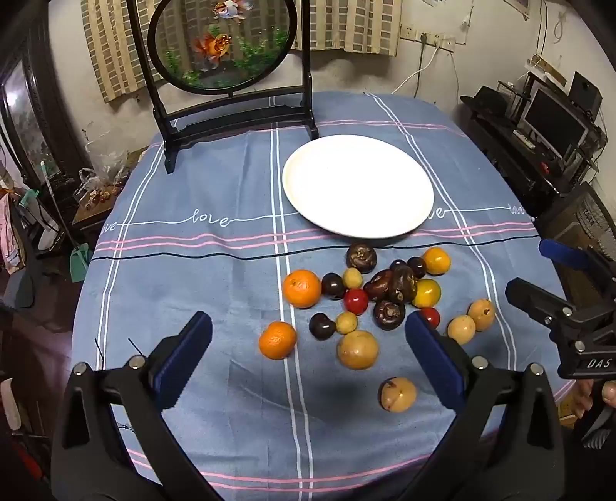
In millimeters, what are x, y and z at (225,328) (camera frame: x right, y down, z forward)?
(-103, 104, 271)

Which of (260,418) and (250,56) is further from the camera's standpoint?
(250,56)

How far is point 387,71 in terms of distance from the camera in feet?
3.024

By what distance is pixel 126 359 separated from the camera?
23.3 cm

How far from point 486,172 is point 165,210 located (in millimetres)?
699

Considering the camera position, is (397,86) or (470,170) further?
(397,86)

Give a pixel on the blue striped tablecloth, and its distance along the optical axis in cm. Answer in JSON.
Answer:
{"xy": [216, 270], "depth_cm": 31.5}

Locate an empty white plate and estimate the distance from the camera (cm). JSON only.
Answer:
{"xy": [358, 185], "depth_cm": 40.2}

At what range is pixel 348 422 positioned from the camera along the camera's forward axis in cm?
20.6

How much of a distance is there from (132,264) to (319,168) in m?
0.376

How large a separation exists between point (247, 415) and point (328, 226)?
0.261 meters

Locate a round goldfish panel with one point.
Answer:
[220, 46]

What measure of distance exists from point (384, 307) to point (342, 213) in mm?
163

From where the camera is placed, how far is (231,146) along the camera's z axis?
48.5 cm

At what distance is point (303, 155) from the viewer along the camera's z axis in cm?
41.7

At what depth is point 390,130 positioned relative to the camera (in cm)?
49.8

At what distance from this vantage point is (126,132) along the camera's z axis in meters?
0.954

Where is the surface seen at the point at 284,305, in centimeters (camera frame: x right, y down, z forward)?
(-3.0, 7.8, 29.4)

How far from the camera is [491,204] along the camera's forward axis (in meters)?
0.369

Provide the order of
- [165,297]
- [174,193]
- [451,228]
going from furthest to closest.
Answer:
1. [174,193]
2. [451,228]
3. [165,297]
